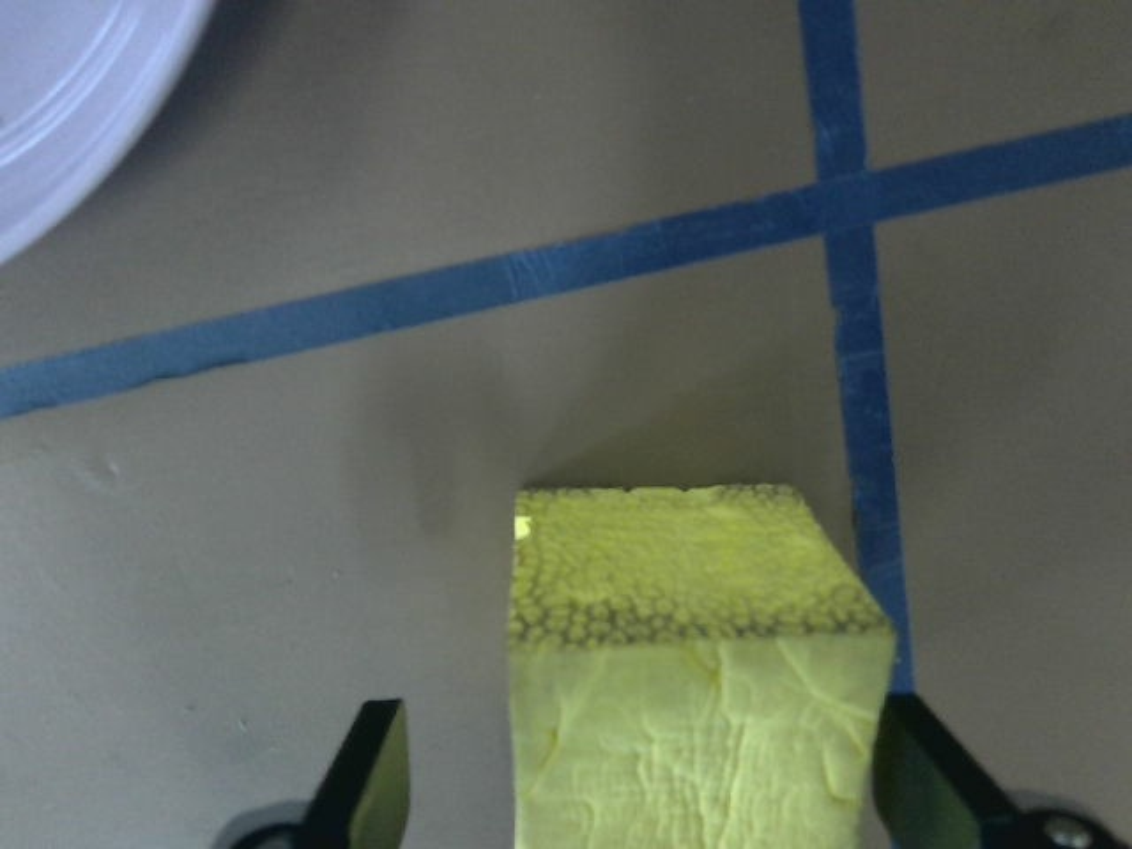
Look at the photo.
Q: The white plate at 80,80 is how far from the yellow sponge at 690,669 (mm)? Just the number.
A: 140
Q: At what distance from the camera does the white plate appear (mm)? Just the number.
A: 138
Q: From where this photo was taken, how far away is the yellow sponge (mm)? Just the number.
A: 122
